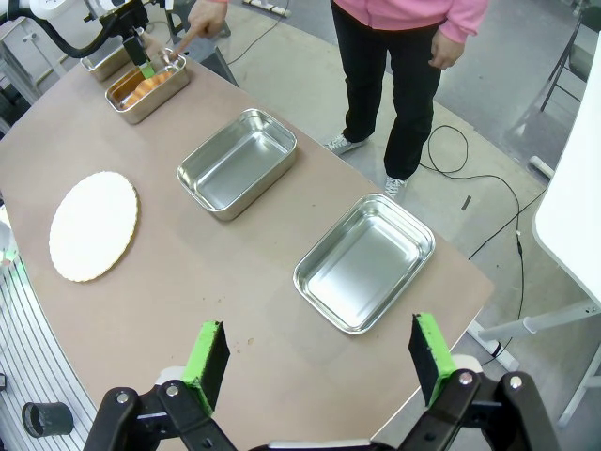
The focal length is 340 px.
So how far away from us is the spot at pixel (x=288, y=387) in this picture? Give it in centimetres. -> 44.0 centimetres
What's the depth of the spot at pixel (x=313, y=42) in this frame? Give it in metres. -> 2.008 metres
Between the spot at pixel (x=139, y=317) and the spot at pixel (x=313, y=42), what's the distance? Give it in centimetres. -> 208.5 centimetres
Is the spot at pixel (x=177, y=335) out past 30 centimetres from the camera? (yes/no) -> Yes
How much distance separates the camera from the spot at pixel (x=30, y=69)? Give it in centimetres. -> 216.9 centimetres
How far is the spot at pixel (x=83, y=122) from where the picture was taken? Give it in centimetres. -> 68.5 centimetres
